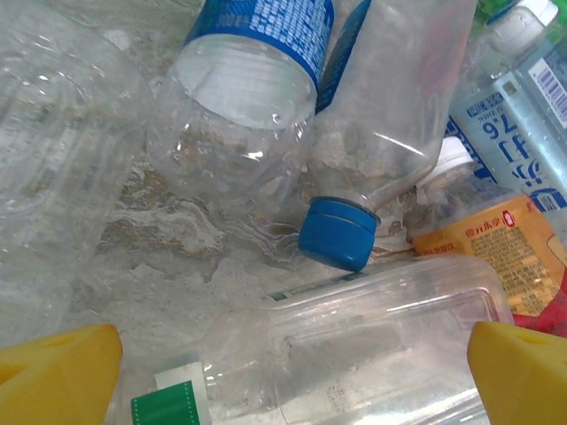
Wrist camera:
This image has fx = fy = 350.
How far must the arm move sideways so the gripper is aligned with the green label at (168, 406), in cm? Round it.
4 cm to the left to line up with the green label at (168, 406).
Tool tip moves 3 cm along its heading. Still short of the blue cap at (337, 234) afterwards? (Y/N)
Y
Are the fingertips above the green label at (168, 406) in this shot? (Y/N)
Y.
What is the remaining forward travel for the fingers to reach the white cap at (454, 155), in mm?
101 mm forward.
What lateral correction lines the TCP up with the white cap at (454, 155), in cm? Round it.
Approximately 8 cm to the right.
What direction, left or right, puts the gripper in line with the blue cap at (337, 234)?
Should be right.
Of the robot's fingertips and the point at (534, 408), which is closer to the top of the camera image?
The robot's fingertips are closer to the top edge than the point at (534, 408).
